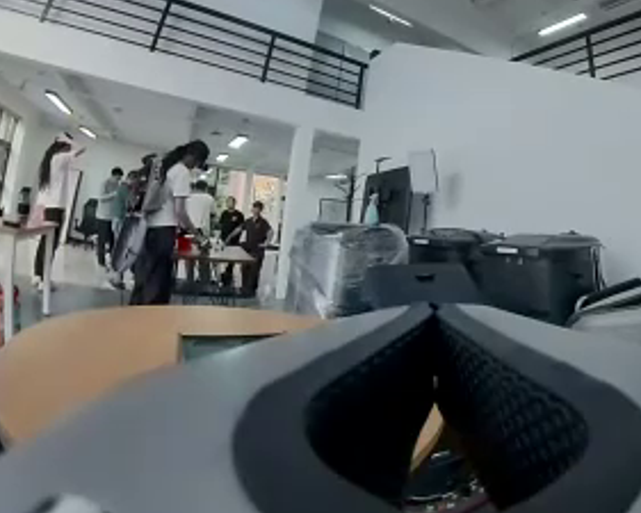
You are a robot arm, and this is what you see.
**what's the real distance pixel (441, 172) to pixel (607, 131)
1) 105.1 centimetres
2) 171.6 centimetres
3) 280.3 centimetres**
2

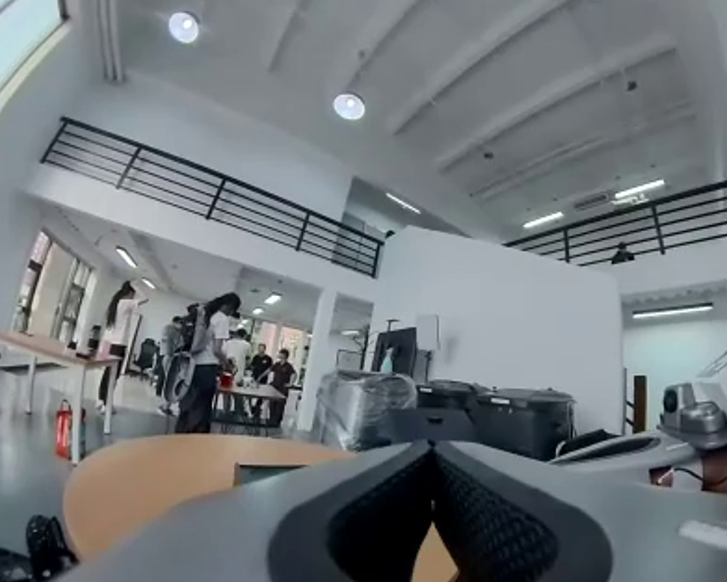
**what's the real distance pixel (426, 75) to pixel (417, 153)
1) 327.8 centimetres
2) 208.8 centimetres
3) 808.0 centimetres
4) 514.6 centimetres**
2

